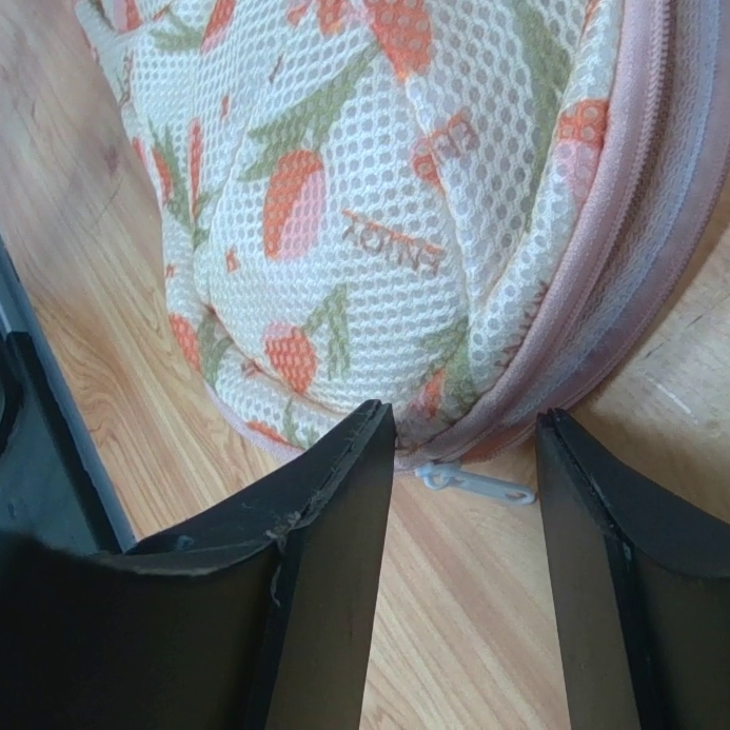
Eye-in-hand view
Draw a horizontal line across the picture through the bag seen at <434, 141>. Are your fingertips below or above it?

The fingertips appear below the bag seen at <434, 141> in the picture.

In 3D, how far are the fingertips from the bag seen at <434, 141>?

About 0.061 meters from the bag seen at <434, 141>.

